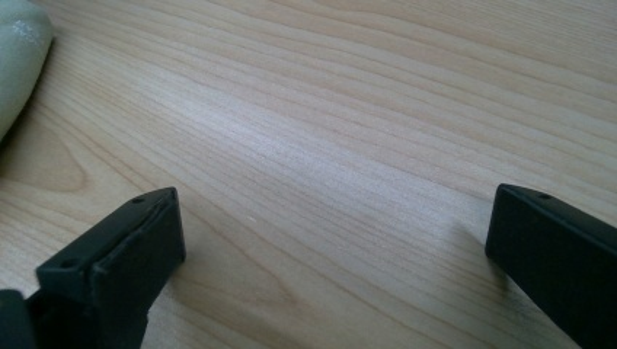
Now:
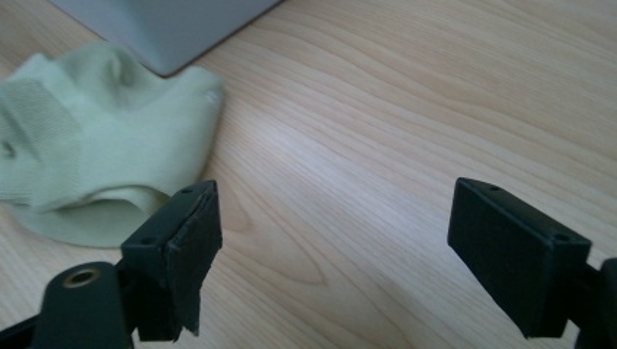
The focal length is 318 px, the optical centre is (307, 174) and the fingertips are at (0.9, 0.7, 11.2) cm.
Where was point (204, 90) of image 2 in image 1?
[6, 18]
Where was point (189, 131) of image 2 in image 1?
out of view
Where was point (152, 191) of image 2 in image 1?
out of view
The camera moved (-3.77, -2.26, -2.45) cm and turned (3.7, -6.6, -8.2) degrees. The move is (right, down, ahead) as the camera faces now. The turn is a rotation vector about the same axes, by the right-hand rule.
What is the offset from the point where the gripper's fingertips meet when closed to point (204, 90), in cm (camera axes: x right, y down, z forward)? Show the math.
In image 1: (6, 18)
Lens distortion: small
Without the rotation = (6, 18) rotated by (-3.7, 6.6, 8.2) degrees = (96, 21)
Shift in x = 96 - 204 = -108 px
Pixels from centre = 96 - 307 = -211 px
Depth = (focal length × move right - pixels from centre × move ahead) / shift = (318 × (-3.77) - (-211) × (-2.45)) / (-108) = (-1198.86 - 516.95) / (-108) = -1715.81 / (-108) = 15.9 cm
Right of the camera = (x - centre x) × depth / focal length = (204 - 307) × 15.9 / 318 = -5.2 cm
Down from the camera = (y - centre y) × depth / focal length = (90 - 174) × 15.9 / 318 = -4.2 cm
Offset = (right, down, depth) - fingertips = (-5.2, -4.2, 15.9) - (0.9, 0.7, 11.2) = (-6.1, -4.9, 4.7) cm
Would closing now pinch that exact spot? no
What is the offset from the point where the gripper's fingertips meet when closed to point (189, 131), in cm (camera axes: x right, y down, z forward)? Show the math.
In image 1: out of view, so can't triangulate
Depth ≈ 14.6 cm
Right of the camera = (x - centre x) × depth / focal length = (189 - 307) × 14.6 / 318 = -5.4 cm
Down from the camera = (y - centre y) × depth / focal length = (131 - 174) × 14.6 / 318 = -2.0 cm
Offset = (right, down, depth) - fingertips = (-5.4, -2.0, 14.6) - (0.9, 0.7, 11.2) = (-6.3, -2.7, 3.4) cm
Would closing now pinch that exact spot? no
